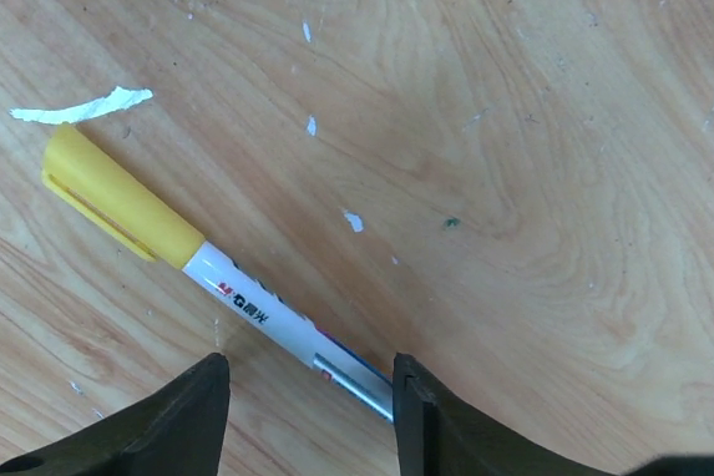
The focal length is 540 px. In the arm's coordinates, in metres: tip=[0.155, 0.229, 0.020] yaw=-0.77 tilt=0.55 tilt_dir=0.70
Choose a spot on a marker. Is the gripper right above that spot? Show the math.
Marker: at (85, 175)
Going straight down, the gripper lands at: (310, 365)
Offset right in the picture ~ -0.053 m
Offset up in the picture ~ 0.053 m
Picture right, in the arm's axes = (cos(yaw), sin(yaw)) = (cos(-0.77), sin(-0.77)) = (0.718, -0.696)
Picture up, in the arm's axes = (-sin(yaw), cos(yaw)) = (0.696, 0.718)
Move = offset right * picture right + offset up * picture up = -0.053 * (0.718, -0.696) + 0.053 * (0.696, 0.718) = (-0.001, 0.075) m
New position = tip + move = (0.155, 0.229) + (-0.001, 0.075) = (0.154, 0.304) m
Length of the move = sqrt((-0.001)**2 + 0.075**2) = 0.075 m
Lined up (within 0.02 m)? 0.075 >= 0.02, so no
